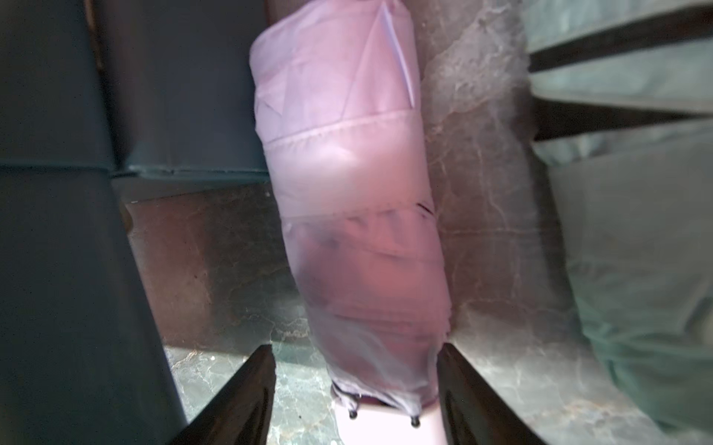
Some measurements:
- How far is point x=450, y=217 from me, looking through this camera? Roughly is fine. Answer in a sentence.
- Measured from the camera, point x=450, y=217 is 4 inches away.
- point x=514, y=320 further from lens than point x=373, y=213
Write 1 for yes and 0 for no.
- 1
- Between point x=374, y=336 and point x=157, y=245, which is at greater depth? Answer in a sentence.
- Between point x=374, y=336 and point x=157, y=245, the more distant from the lens is point x=157, y=245.
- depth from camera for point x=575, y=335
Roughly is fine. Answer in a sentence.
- The camera sees point x=575, y=335 at a depth of 4 inches.
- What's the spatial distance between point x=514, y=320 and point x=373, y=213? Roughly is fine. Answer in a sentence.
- The straight-line distance between point x=514, y=320 and point x=373, y=213 is 3 inches.
